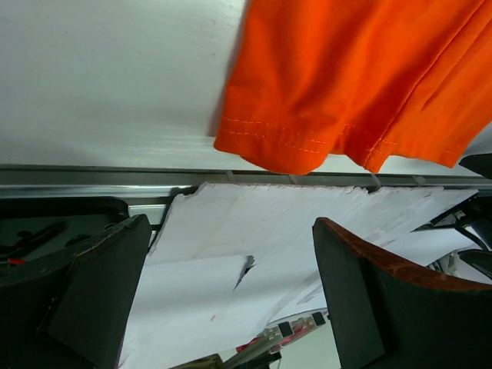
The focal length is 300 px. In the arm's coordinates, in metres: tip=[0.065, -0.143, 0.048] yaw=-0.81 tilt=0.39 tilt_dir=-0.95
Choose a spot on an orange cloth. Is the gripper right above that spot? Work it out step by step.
Orange cloth: pixel (370, 81)
Going straight down, the gripper lands at: (208, 172)
Gap right in the picture ≈ 0.085 m
Gap up in the picture ≈ 0.042 m
Picture right, in the arm's axes = (cos(yaw), sin(yaw)) = (cos(-0.81), sin(-0.81)) = (0.689, -0.724)
Picture up, in the arm's axes = (-sin(yaw), cos(yaw)) = (0.724, 0.689)
Move = gap right × picture right + gap up × picture up = 0.085 × (0.689, -0.724) + 0.042 × (0.724, 0.689) = (0.089, -0.033) m
New position = tip + move = (0.065, -0.143) + (0.089, -0.033) = (0.154, -0.176) m
Distance to move = √(0.089² + (-0.033)²) = 0.095 m
Lined up (within 0.02 m)? 0.095 ≥ 0.02, so no
